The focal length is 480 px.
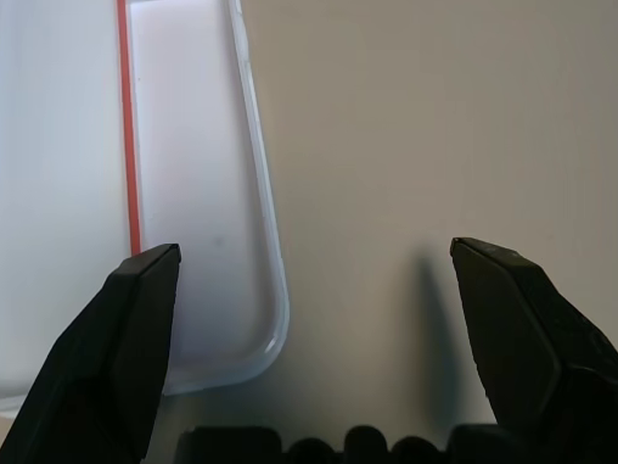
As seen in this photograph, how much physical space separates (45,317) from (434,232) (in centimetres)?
10.6

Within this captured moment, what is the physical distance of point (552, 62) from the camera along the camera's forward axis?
163 mm

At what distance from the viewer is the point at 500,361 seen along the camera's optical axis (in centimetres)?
9.8

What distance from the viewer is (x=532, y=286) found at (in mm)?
93

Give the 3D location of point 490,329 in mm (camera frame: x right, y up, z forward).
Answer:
(38, -20, 102)

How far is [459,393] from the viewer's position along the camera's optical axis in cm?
12.3

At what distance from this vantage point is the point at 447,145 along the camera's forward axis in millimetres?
149

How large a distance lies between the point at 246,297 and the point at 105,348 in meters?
0.056

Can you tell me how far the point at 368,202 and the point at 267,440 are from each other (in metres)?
0.086

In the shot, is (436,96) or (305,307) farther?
(436,96)

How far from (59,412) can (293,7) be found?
141mm

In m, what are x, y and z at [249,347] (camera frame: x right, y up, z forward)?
(-0.015, -0.030, 0.124)

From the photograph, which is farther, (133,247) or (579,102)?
(579,102)

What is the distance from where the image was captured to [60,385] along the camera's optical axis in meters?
0.069

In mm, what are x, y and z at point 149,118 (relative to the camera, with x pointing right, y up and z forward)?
(-49, 35, 145)

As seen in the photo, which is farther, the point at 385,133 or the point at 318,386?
the point at 385,133

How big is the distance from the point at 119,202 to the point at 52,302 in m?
0.031

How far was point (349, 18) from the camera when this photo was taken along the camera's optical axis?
160mm

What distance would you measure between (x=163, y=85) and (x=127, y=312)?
0.090 m

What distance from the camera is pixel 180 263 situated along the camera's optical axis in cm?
13.1

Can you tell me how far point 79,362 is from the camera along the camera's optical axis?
0.073 metres
